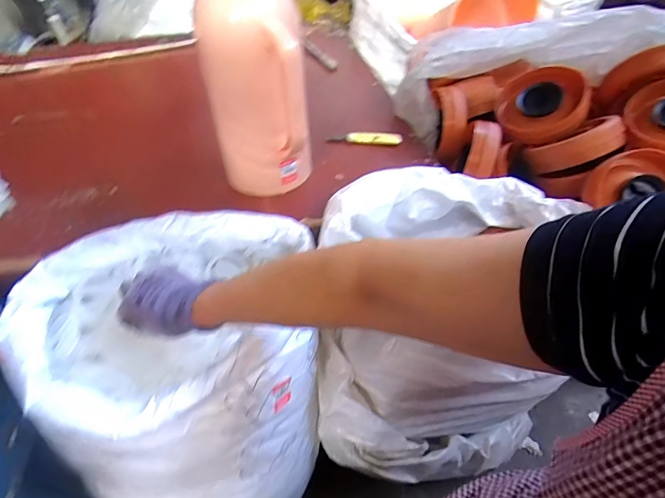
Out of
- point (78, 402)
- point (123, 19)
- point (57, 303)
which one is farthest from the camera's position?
point (123, 19)

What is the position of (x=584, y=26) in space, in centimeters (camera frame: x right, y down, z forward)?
(34.6, -30.5, 54.0)

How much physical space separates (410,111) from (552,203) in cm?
31.3

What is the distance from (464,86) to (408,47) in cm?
24.0

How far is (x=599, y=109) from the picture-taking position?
56.9 centimetres

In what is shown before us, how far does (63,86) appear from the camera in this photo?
2.724ft

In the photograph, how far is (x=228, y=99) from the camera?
0.530m

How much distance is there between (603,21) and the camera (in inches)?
20.59

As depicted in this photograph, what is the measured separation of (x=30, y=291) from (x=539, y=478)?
636mm

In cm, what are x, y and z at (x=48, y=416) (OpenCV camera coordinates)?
(-28.0, 16.6, 38.9)

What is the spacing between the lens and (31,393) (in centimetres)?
39.5

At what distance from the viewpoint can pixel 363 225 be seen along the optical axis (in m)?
0.544

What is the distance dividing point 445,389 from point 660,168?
40.9 centimetres

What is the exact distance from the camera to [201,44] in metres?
0.489

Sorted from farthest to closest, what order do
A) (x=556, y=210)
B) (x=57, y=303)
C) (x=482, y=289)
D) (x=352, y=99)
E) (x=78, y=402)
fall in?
(x=352, y=99) > (x=556, y=210) > (x=57, y=303) > (x=78, y=402) > (x=482, y=289)

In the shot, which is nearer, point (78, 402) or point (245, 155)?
point (78, 402)

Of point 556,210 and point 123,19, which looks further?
point 123,19

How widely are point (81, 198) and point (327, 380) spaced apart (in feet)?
1.603

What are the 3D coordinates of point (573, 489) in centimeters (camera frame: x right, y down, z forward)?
(14.5, 14.5, 23.7)

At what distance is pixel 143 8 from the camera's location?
3.521 feet

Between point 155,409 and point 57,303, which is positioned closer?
point 155,409

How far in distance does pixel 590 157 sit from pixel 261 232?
47.4 centimetres

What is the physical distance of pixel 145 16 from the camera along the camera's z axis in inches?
43.44
